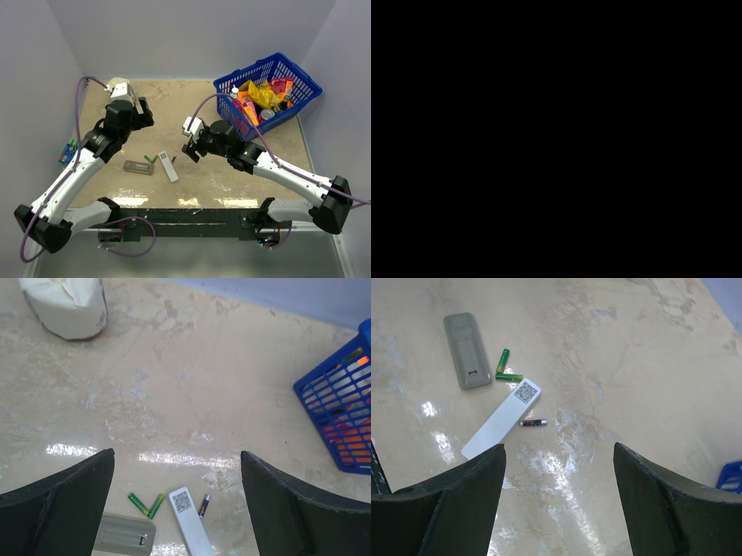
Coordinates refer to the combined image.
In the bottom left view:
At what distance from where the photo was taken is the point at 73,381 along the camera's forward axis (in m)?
0.40

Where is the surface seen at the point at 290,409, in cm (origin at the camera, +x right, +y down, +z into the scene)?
(23.0, -2.1, 51.4)

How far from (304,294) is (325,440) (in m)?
0.38

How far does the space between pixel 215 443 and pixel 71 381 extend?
28.9 centimetres

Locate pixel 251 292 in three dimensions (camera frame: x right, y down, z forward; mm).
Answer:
(158, -321, 570)

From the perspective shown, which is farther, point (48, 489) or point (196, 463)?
point (196, 463)

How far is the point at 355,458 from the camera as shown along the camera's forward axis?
17.87 inches

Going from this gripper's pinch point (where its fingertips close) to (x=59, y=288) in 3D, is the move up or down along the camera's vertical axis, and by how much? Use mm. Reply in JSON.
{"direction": "up", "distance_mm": 209}

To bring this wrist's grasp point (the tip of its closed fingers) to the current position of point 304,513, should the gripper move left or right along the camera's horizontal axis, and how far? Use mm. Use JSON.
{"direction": "right", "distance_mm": 44}

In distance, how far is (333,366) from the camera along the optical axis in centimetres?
41.9

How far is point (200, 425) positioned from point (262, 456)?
14.4cm

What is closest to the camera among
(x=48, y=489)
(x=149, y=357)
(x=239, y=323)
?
(x=48, y=489)

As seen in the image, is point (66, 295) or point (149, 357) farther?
point (149, 357)

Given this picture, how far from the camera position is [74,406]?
39.2 centimetres

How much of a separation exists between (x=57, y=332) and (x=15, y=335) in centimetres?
7.6

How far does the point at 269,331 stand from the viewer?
0.56 m

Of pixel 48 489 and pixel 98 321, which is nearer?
pixel 48 489

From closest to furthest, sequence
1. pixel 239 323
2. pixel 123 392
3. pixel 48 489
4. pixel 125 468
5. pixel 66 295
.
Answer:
pixel 48 489 → pixel 66 295 → pixel 125 468 → pixel 123 392 → pixel 239 323

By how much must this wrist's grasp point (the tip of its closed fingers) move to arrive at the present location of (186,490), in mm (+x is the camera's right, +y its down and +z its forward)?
(2, 98, 237)

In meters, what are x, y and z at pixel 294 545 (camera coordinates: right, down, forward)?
(0.035, 0.042, 0.075)

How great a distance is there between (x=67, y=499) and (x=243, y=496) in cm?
39.2

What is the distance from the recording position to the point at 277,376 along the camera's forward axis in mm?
529

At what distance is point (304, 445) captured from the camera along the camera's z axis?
499mm

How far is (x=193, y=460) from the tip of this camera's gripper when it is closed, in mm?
281

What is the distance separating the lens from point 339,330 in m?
0.63

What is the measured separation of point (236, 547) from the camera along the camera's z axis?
0.40m

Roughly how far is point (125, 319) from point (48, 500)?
458mm
